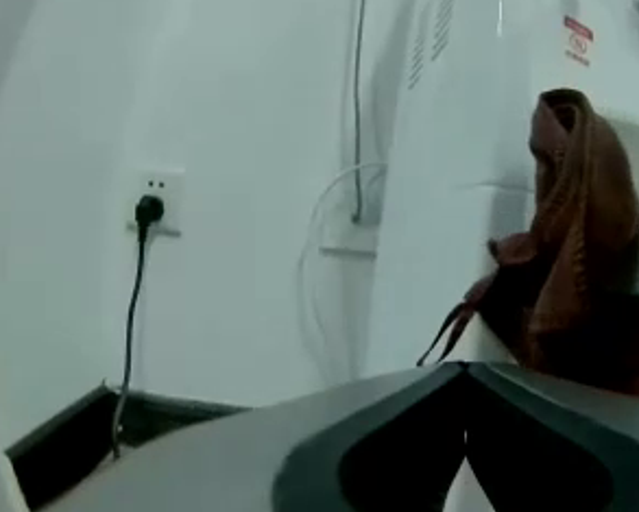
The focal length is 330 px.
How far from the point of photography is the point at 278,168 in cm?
47.2

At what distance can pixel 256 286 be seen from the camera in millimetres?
489

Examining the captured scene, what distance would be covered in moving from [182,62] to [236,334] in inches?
15.81

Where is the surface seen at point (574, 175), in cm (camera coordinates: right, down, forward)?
(8.4, -2.6, 8.6)

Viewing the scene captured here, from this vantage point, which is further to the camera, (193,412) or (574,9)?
(193,412)

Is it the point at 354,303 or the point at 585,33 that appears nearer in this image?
the point at 585,33

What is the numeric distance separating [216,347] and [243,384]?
0.06 metres

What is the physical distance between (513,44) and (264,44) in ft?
1.35

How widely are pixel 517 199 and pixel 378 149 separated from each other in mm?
323

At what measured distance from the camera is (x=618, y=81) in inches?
6.85

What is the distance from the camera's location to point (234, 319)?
49.7 centimetres

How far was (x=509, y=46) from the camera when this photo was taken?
0.491ft

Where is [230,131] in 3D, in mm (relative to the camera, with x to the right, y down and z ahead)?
(-133, -169, 472)

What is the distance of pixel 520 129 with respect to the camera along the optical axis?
0.495 feet

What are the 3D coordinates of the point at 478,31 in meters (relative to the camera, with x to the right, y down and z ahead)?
(0.099, -0.159, 0.179)

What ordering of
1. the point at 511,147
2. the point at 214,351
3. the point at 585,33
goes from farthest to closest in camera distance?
the point at 214,351 → the point at 585,33 → the point at 511,147

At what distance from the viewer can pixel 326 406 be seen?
9.1 cm

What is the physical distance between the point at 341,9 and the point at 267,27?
0.12 meters

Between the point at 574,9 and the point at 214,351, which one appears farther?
the point at 214,351

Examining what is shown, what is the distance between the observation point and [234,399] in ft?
1.67

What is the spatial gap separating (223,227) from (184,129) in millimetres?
152

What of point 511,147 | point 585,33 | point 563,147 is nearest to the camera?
point 563,147

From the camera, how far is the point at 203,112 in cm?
47.4
